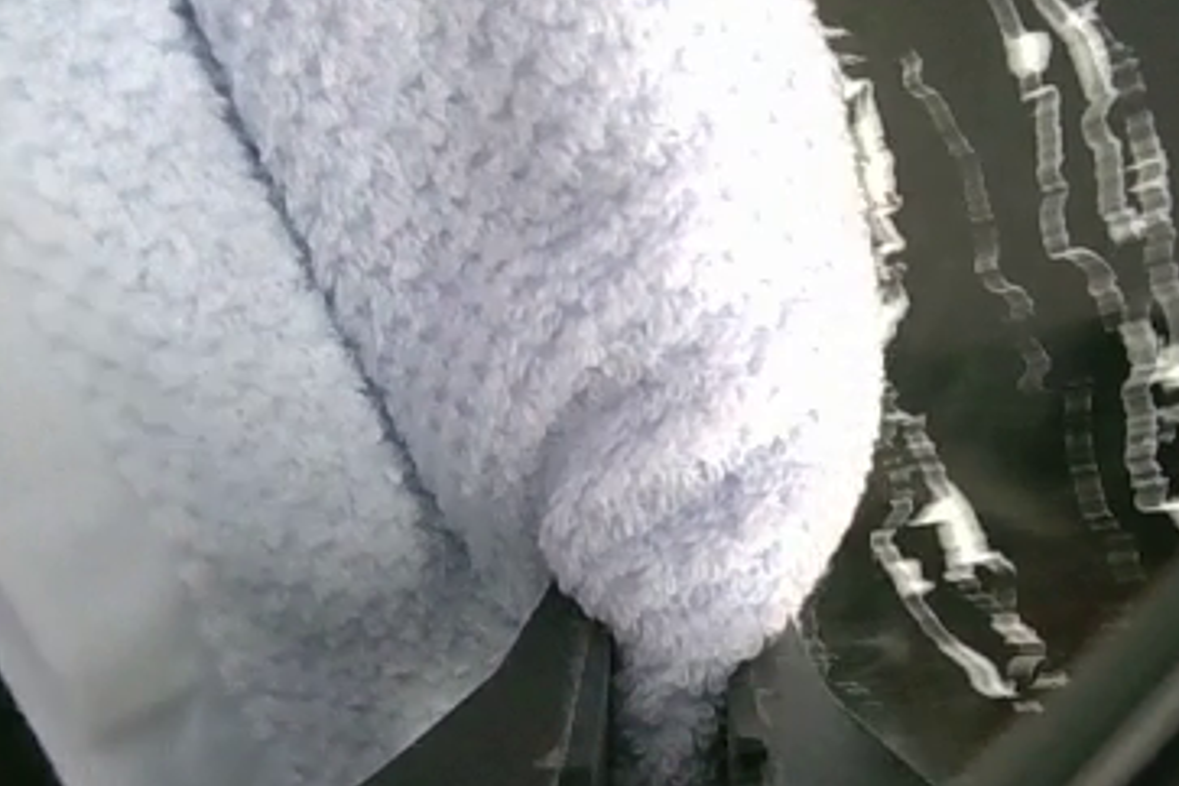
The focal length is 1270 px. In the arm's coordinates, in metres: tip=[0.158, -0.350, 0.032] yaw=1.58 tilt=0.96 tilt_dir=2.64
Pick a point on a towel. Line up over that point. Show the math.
Towel: pixel (397, 293)
Where the gripper would land: (574, 593)
Offset right in the image: about -0.038 m
Offset up in the image: about 0.037 m
Image right, in the arm's axes = (cos(yaw), sin(yaw)) = (cos(1.58), sin(1.58)) = (-0.009, 1.000)
Image up, in the arm's axes = (-sin(yaw), cos(yaw)) = (-1.000, -0.009)
Move = offset right * image right + offset up * image up = -0.038 * (-0.009, 1.000) + 0.037 * (-1.000, -0.009) = (-0.037, -0.038) m
New position = tip + move = (0.158, -0.350) + (-0.037, -0.038) = (0.121, -0.388) m
Distance to move = sqrt((-0.037)^2 + (-0.038)^2) = 0.053 m
Lined up before the move (within 0.02 m)? 0.053 >= 0.02, so no
